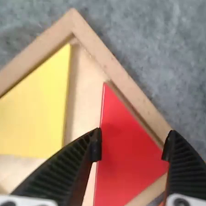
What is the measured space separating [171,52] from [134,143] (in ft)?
0.209

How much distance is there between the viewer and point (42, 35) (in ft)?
0.407

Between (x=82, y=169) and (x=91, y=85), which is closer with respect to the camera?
(x=82, y=169)

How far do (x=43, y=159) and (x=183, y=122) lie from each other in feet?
0.319

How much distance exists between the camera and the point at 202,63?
0.135 meters

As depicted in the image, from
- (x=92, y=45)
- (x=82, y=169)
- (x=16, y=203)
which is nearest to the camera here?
(x=16, y=203)

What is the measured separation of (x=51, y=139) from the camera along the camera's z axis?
0.429ft

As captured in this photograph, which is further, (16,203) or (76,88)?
(76,88)

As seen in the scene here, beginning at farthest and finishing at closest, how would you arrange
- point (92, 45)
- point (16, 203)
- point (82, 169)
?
point (92, 45)
point (82, 169)
point (16, 203)

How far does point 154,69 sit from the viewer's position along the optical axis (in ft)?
0.441

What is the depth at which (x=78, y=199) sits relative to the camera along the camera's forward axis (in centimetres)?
9.3

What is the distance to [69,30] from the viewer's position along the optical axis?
0.123 m

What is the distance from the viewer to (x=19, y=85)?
4.95 inches

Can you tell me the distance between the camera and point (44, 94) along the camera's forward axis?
12.7cm

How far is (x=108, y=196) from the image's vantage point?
0.467ft

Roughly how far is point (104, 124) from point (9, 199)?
7.2 cm

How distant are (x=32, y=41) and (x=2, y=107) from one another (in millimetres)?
44

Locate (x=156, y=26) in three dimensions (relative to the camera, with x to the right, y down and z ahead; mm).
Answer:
(33, -48, 130)

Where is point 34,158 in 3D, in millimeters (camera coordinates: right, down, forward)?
(-45, 36, 140)

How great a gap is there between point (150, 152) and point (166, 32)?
0.078 metres

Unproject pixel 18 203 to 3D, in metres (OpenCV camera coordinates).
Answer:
(-0.029, 0.035, 0.073)

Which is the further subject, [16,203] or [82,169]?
[82,169]
